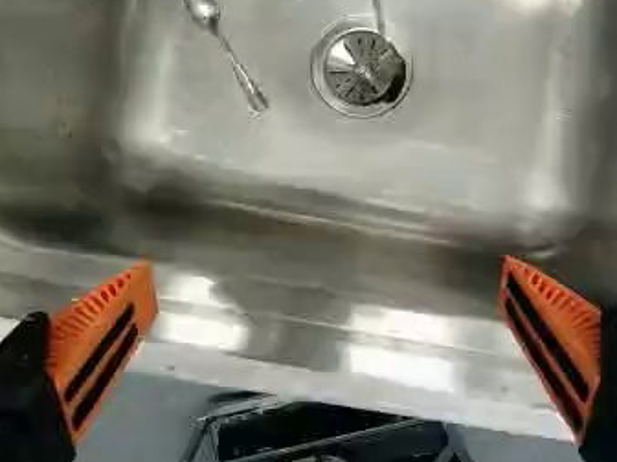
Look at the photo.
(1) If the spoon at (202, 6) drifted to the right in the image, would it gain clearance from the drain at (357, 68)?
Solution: no
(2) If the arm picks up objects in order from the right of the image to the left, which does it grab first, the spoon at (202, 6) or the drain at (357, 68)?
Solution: the drain
